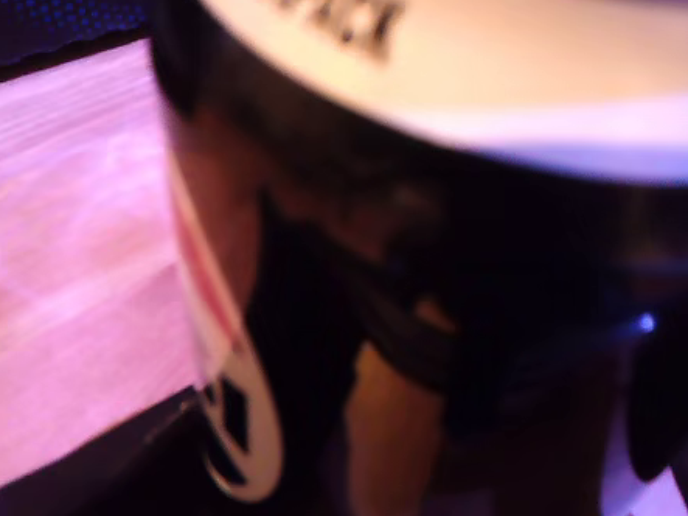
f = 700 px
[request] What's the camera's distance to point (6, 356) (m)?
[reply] 0.148
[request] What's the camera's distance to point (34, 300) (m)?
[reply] 0.158
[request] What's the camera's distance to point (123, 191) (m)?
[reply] 0.182
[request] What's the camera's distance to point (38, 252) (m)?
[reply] 0.167
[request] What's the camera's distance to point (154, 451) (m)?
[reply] 0.107
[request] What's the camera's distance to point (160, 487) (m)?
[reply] 0.109
